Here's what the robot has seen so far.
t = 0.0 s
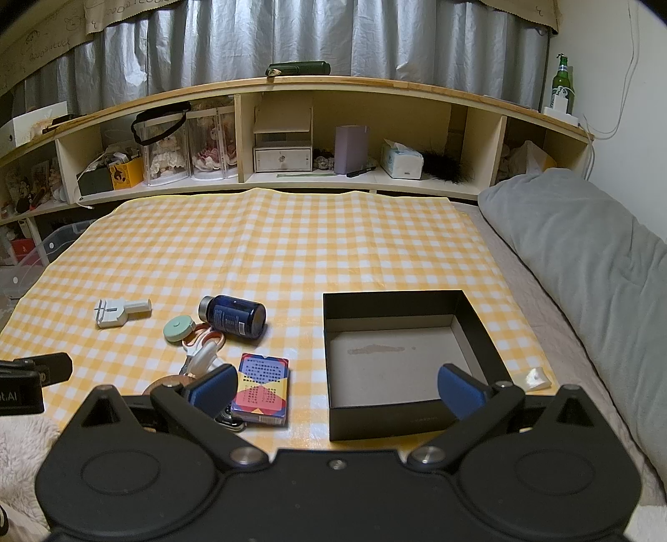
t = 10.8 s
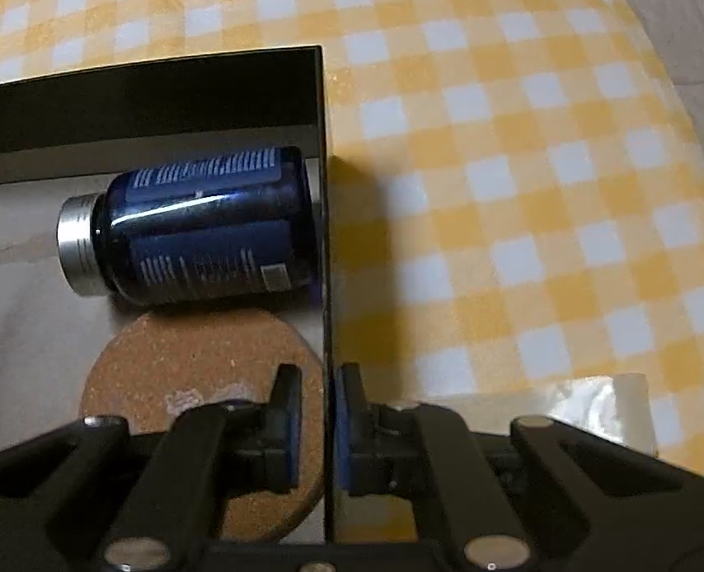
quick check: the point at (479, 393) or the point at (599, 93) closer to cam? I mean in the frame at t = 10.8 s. That would be the point at (479, 393).
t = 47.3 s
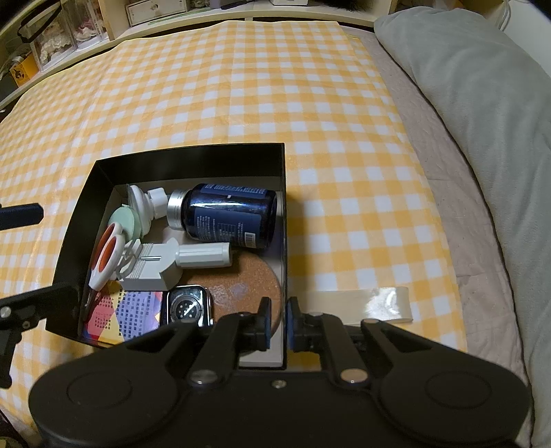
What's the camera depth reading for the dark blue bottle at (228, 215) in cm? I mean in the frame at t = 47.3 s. It's roughly 19.7 cm from the lens.
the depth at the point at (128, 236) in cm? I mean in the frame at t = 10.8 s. Depth: 19.9 cm.
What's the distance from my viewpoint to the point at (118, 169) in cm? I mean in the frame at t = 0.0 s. I'd estimate 76.0 cm.
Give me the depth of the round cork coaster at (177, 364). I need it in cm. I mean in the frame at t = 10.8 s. Approximately 22.1 cm.
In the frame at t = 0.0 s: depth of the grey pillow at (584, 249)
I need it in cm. Looks like 45.2 cm.
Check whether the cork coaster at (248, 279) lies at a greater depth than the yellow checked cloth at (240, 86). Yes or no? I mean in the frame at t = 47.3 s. no
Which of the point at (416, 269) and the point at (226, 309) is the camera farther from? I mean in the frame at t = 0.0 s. That would be the point at (416, 269).
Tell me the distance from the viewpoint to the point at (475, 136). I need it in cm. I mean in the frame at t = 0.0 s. The point at (475, 136) sits about 81.9 cm away.
